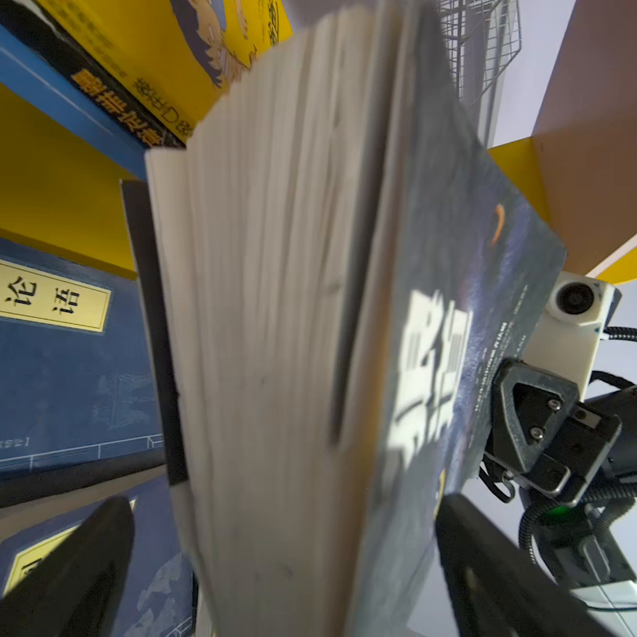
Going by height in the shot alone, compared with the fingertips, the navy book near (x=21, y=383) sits higher.
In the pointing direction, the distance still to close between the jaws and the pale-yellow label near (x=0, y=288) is 13.0 cm.
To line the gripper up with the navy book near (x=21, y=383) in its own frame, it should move 15.5 cm left and 4.6 cm down.
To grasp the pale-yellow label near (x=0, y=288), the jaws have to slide left.
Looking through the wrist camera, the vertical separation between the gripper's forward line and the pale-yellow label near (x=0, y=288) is 0.7 cm up.
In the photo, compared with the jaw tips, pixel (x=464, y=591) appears lower.
